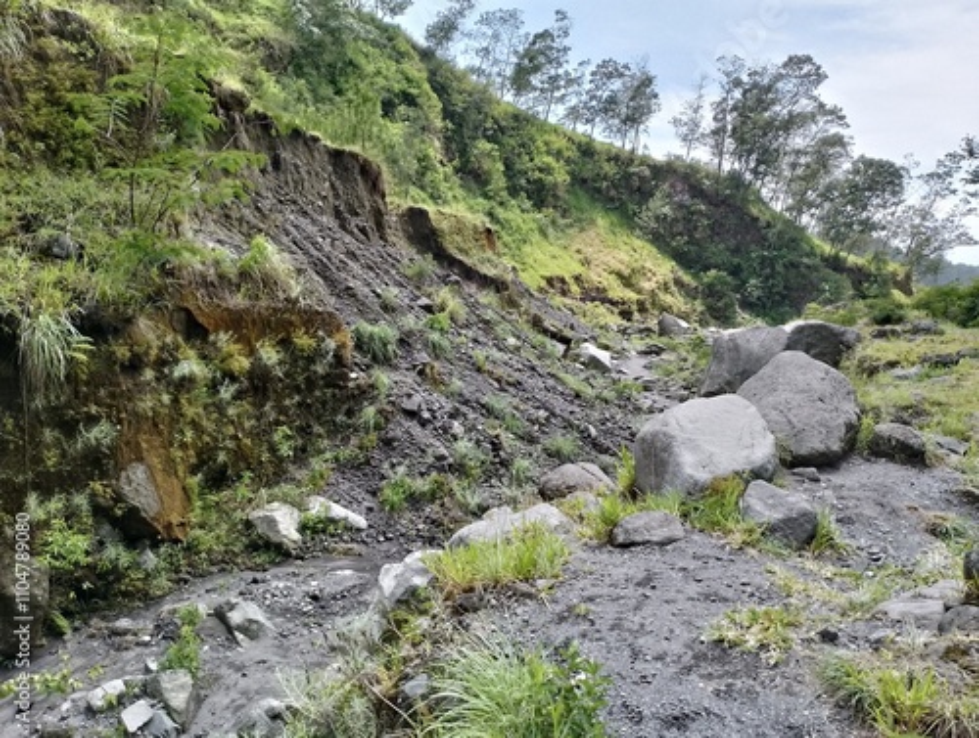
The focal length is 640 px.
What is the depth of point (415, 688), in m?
3.170
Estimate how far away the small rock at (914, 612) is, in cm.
336.3
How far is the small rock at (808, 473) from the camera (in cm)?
655.1
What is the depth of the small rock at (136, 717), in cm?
361.9
